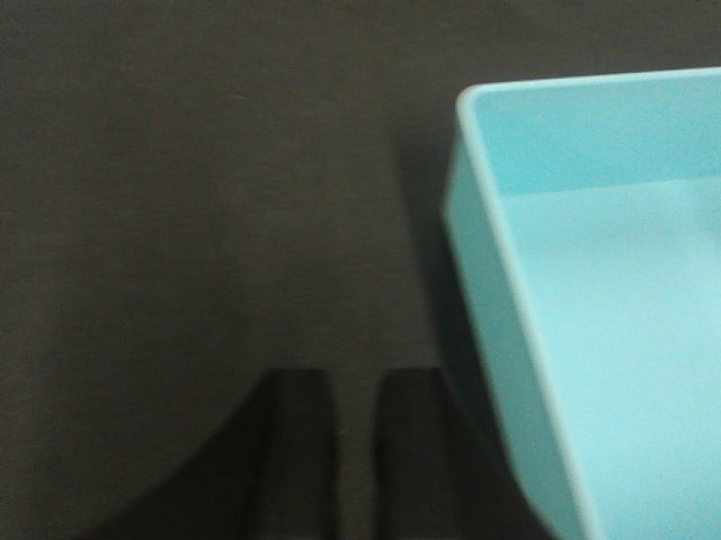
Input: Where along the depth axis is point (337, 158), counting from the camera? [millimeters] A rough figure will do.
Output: 370
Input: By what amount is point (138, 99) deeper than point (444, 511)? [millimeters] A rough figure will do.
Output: 315
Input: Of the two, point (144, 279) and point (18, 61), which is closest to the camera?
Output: point (144, 279)
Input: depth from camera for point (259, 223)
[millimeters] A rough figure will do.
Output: 347
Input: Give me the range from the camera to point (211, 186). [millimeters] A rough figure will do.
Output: 356
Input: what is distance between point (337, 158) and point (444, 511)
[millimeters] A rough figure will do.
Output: 317
